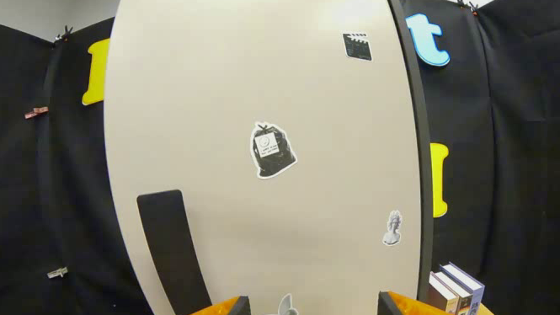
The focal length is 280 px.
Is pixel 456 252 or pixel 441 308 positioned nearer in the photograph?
pixel 441 308

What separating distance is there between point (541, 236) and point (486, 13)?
41.01 inches

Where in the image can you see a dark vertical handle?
(173,250)

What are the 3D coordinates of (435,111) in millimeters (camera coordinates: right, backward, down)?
(550, -868, -203)

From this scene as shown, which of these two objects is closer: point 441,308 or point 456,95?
point 441,308

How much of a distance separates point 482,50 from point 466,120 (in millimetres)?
395

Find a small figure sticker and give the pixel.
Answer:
(391,227)

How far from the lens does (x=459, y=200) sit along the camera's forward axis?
866 mm

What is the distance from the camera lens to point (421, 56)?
2.800ft

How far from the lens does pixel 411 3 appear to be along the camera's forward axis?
868 mm

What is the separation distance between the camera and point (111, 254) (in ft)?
2.473

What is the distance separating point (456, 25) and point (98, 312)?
1932 mm

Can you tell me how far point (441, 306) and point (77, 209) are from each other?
109.8 cm

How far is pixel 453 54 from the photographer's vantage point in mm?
855

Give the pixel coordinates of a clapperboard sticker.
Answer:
(357, 45)

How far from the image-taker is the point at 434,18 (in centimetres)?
86.1

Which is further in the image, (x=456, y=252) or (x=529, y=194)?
(x=456, y=252)

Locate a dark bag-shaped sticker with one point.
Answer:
(273, 149)

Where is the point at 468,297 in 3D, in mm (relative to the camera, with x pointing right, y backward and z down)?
(380, -395, 323)

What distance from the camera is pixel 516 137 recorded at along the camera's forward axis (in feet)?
2.417

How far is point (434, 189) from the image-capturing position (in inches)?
34.44
